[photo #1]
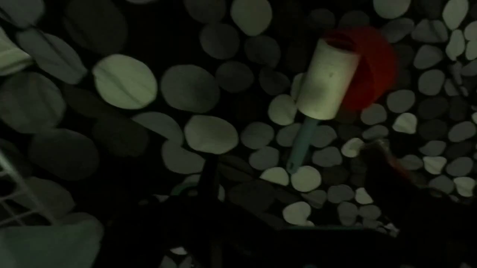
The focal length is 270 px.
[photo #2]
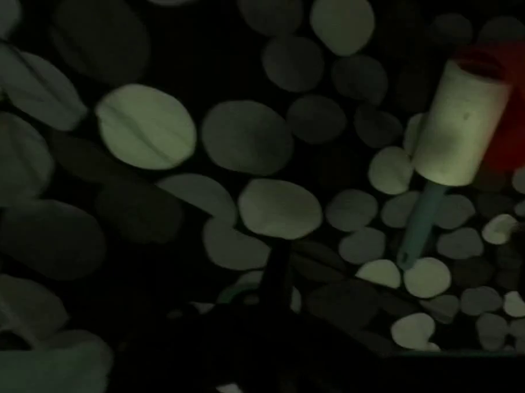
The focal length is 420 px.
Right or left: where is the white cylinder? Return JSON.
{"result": "right"}
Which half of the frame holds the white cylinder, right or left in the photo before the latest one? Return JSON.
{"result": "right"}
